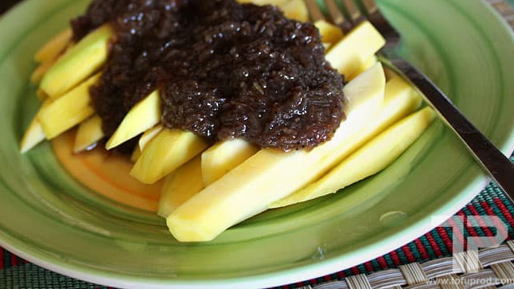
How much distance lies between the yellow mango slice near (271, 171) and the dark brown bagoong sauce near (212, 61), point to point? 5.5 cm.
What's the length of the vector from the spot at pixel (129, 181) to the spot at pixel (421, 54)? 12.7 cm.
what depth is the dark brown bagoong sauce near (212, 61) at 37.3 cm.
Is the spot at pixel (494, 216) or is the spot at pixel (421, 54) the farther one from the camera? The spot at pixel (421, 54).
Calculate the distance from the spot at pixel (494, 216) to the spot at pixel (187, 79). 11.7 cm.
